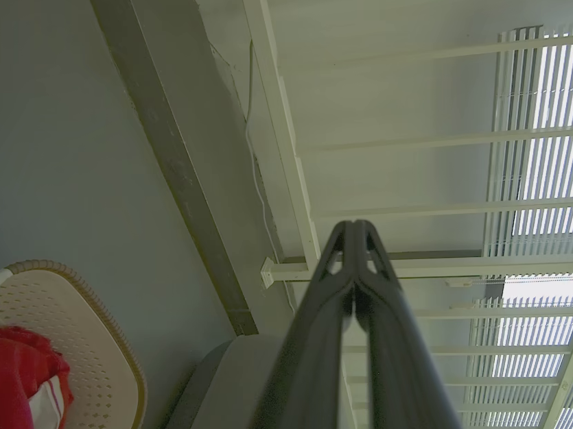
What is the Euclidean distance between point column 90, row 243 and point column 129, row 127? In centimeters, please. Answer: 23.3 centimeters
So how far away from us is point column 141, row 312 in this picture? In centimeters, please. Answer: 68.3 centimeters
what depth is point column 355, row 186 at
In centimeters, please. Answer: 107.5 centimeters
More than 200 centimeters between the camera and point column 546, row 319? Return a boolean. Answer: False
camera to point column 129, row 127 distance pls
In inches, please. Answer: 26.8 inches
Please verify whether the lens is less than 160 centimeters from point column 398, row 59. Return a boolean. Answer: True
